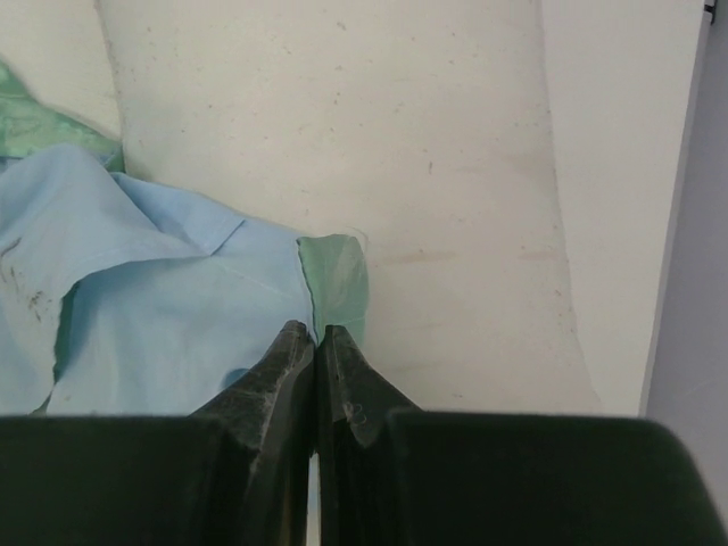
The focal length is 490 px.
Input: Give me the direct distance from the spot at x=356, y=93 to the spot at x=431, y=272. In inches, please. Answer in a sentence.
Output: The actual distance between the spot at x=356, y=93 and the spot at x=431, y=272 is close to 4.1 inches.
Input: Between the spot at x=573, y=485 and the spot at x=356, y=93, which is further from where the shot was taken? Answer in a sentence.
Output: Of the spot at x=356, y=93 and the spot at x=573, y=485, the more distant from the viewpoint is the spot at x=356, y=93.
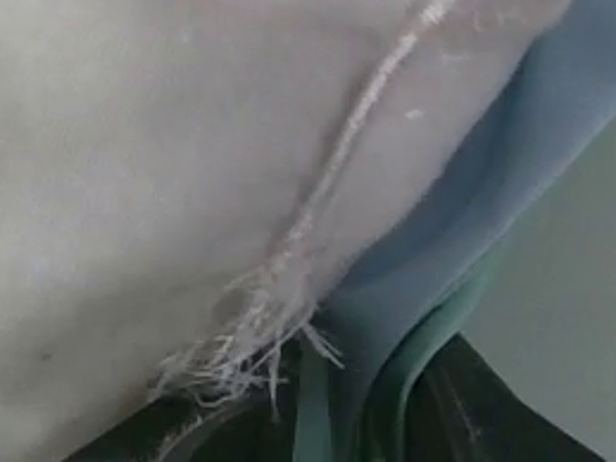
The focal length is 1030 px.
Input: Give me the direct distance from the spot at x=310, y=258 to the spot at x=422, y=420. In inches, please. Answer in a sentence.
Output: The actual distance between the spot at x=310, y=258 and the spot at x=422, y=420 is close to 1.0 inches.
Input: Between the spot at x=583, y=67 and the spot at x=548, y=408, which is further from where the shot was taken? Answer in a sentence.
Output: Of the spot at x=548, y=408 and the spot at x=583, y=67, the more distant from the viewpoint is the spot at x=548, y=408.
